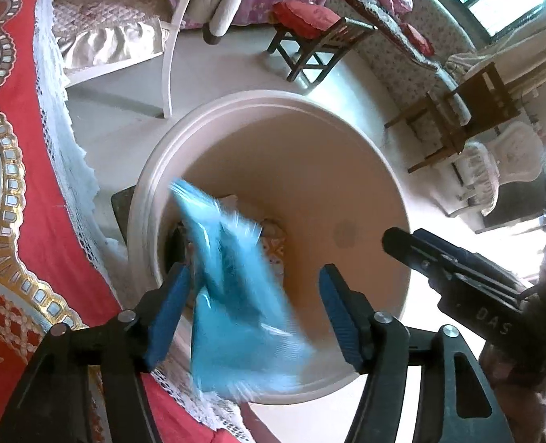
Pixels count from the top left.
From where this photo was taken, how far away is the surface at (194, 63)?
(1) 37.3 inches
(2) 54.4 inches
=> 1
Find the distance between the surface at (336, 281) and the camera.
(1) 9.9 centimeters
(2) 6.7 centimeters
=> 1
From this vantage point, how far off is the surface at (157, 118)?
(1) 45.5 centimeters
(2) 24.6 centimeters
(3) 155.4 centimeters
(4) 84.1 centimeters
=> 4
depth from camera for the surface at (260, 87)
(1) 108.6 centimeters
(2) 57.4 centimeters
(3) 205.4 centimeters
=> 1
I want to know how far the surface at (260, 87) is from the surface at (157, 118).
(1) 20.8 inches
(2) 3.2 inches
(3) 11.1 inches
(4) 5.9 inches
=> 1
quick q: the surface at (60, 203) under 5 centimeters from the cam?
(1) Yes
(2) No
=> 2
